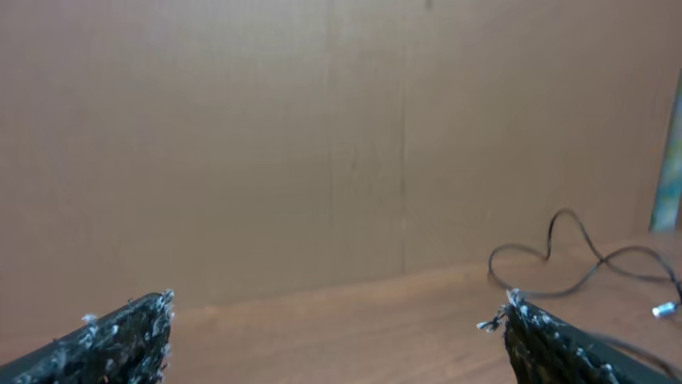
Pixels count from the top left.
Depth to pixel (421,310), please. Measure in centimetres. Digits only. 58.0
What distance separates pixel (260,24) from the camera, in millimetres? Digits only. 566
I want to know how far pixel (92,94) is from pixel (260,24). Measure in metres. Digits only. 0.283
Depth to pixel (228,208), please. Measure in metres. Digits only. 0.609
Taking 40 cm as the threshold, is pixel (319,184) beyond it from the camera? Yes
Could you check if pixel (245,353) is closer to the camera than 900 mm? Yes
